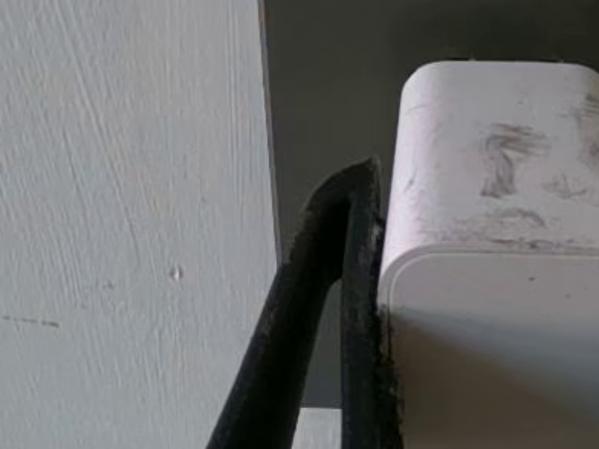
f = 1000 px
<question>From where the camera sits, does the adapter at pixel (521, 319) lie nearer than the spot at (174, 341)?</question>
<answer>Yep.</answer>
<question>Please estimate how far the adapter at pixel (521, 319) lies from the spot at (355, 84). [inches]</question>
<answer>Roughly 2.4 in in a straight line.</answer>
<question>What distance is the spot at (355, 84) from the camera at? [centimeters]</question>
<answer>It's roughly 15.0 cm from the lens.</answer>
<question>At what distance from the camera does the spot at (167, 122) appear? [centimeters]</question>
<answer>Somewhere near 16.8 cm.</answer>
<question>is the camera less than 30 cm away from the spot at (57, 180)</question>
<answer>Yep.</answer>
